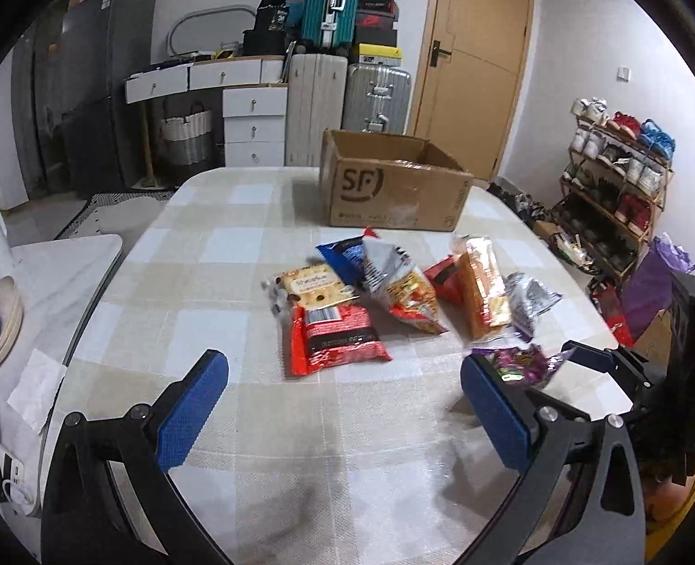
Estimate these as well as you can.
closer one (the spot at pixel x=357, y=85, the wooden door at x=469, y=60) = spot at pixel x=357, y=85
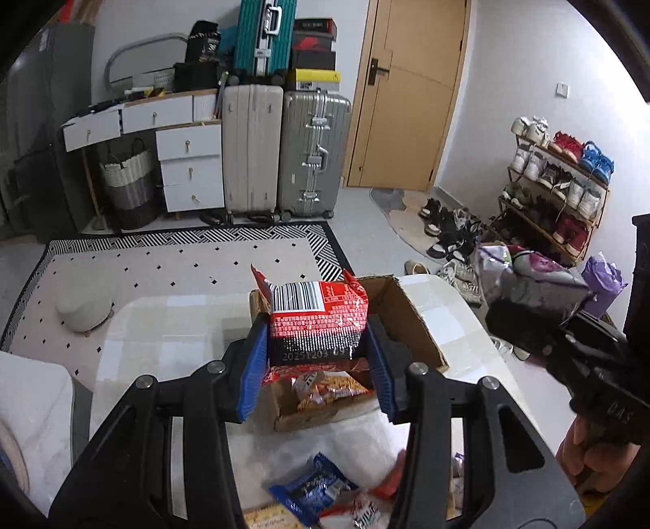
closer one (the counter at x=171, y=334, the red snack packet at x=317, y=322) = red snack packet
